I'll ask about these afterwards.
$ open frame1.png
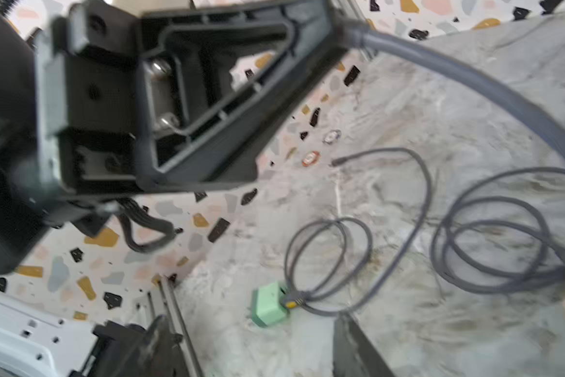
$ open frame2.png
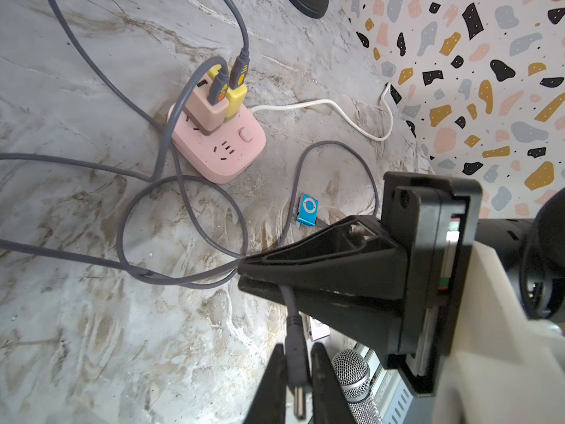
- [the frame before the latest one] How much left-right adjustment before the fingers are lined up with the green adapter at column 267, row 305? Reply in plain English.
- I'd say 1.7 cm to the right.
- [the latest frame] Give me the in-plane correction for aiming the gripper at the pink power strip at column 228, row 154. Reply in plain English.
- Translate 8.4 cm to the left and 2.5 cm up.
